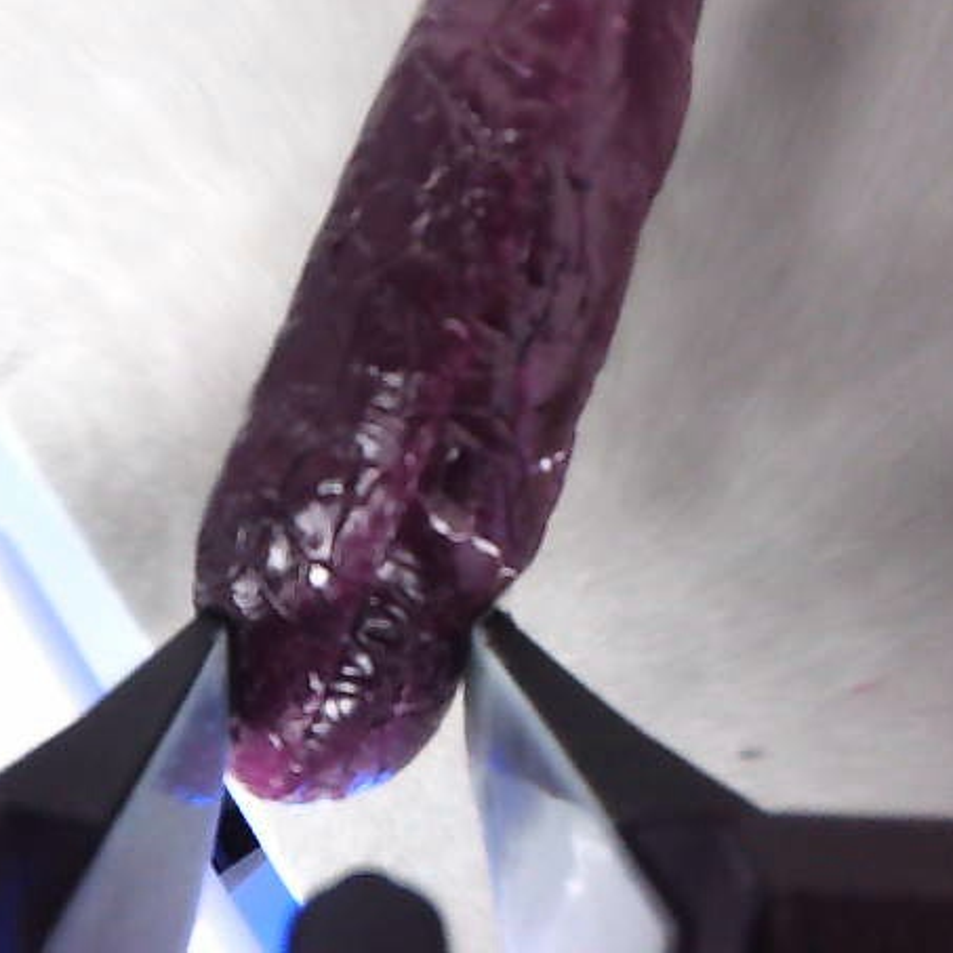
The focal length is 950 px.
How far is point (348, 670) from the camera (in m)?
0.11
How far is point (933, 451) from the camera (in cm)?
22.0
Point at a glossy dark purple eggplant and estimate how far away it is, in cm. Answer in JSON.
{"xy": [463, 362], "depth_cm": 11.3}
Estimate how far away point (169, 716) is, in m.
0.10
